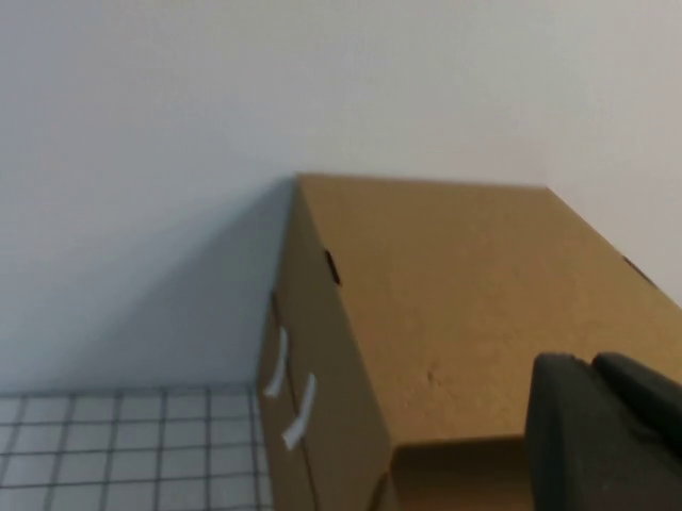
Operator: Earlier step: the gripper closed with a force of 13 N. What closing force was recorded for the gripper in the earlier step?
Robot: 13 N
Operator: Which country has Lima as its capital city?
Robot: Peru
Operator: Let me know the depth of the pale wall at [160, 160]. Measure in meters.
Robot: Approx. 0.586 metres
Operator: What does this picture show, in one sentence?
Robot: It shows a brown boxy object beside a light gridded surface, with a plain wall behind and a dark gripper in the corner.
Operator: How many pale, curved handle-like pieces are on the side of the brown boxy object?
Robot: There are two of them.
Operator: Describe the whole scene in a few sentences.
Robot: A brown, box-shaped object with a flat top and an opening below its front edge stands before a plain pale wall. To its left is a light surface marked with a grid of dark lines. Part of a dark gripper shows at the lower right.
